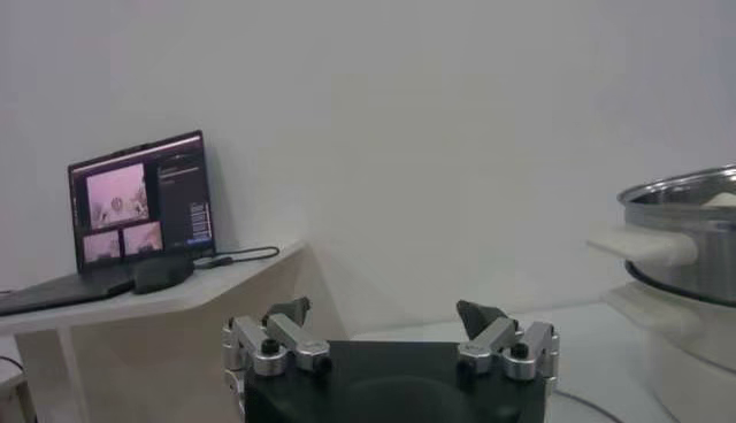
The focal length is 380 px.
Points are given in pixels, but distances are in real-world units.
Euclidean pixel 173,128–pixel 56,245	45 cm
closer to camera (pixel 480,95 vs pixel 173,128)	pixel 480,95
relative depth pixel 56,245 wrt pixel 355,117	19 cm
pixel 355,117 distance from pixel 207,329	58 cm
pixel 207,329 depth (from camera)	86 cm
pixel 202,25 camera range	82 cm
